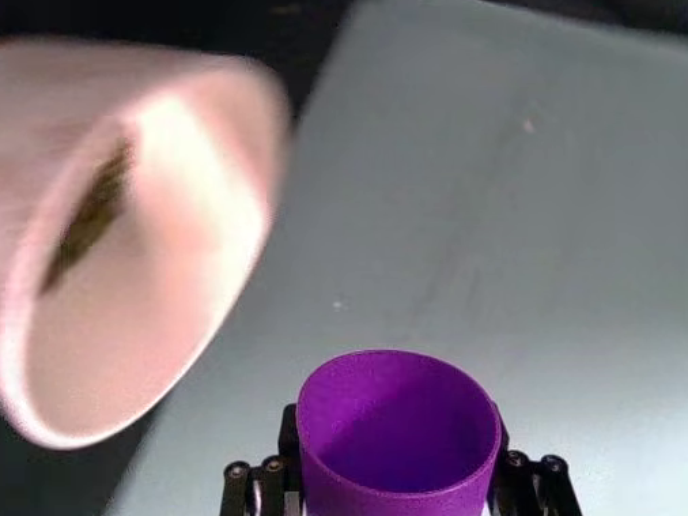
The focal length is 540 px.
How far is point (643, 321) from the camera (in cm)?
67.1
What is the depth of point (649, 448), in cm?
64.1
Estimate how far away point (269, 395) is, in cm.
70.8
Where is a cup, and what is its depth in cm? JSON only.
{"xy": [394, 436], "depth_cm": 16.1}
